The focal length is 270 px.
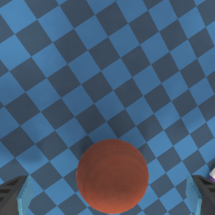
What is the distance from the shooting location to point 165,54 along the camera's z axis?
157mm

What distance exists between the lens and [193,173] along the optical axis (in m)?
0.182

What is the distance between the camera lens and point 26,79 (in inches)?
5.61

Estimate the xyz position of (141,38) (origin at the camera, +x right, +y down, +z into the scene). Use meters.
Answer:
(0.020, -0.039, 0.151)

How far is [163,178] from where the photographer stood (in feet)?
0.582

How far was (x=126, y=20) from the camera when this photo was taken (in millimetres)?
147

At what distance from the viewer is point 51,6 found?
137mm

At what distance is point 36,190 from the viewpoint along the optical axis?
0.520ft

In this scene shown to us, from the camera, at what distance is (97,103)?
0.506 feet

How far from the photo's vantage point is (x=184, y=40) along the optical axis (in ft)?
0.517
